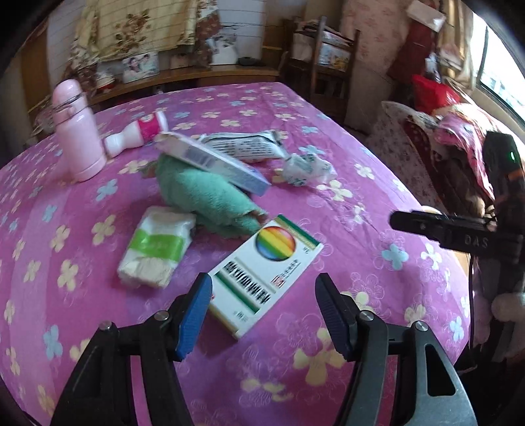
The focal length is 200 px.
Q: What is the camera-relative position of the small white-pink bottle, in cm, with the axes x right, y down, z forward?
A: -20.0, -15.0, 25.6
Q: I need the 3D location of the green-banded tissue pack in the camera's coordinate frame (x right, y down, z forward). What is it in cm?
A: -9.4, 2.1, 15.6
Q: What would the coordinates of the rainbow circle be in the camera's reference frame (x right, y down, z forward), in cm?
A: 1.1, 1.5, 16.3
